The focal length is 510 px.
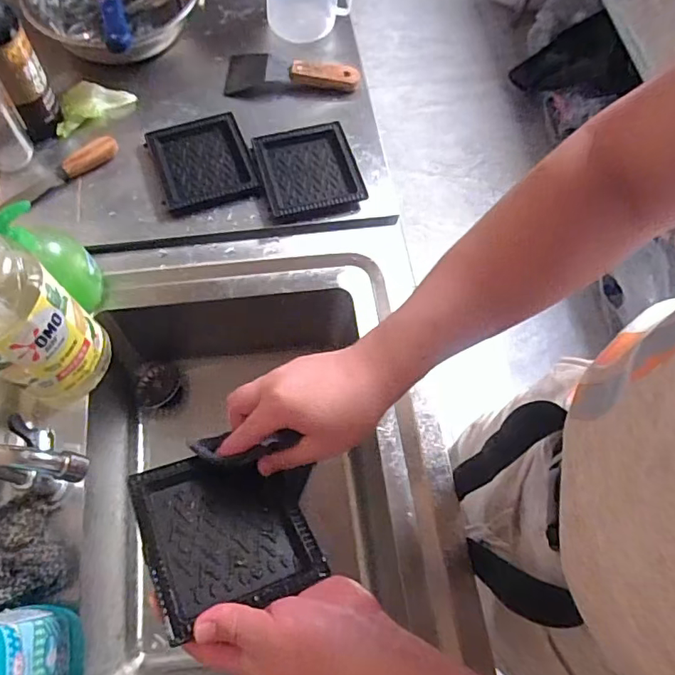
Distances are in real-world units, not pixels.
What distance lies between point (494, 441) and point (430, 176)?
166.0cm

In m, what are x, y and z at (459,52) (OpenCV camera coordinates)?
(0.515, -1.224, 2.292)

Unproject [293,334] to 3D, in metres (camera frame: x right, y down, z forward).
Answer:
(-0.068, -0.005, 0.768)

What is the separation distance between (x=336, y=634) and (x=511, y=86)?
2.314 m

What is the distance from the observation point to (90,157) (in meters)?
0.661

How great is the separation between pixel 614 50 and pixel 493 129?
447mm

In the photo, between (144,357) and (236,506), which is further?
(144,357)

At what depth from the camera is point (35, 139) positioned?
0.671m

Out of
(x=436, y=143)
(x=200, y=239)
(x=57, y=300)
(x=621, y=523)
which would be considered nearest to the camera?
(x=621, y=523)

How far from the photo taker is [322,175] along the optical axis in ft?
2.344

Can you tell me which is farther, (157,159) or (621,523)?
(157,159)

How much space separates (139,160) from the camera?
0.692 metres

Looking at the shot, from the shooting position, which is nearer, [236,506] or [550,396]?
[236,506]

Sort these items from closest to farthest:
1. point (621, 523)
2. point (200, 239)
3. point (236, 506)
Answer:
point (621, 523)
point (236, 506)
point (200, 239)

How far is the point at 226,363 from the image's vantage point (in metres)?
0.792

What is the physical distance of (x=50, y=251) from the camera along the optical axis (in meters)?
0.522

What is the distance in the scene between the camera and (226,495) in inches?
16.18

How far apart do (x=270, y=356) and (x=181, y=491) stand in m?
0.407

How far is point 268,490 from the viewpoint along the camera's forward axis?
421 mm

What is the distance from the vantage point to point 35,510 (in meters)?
0.481

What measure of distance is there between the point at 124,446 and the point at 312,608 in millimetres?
462

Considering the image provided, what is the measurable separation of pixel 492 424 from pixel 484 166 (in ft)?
5.274

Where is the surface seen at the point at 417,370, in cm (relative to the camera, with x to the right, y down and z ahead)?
(5.9, 2.5, 39.0)
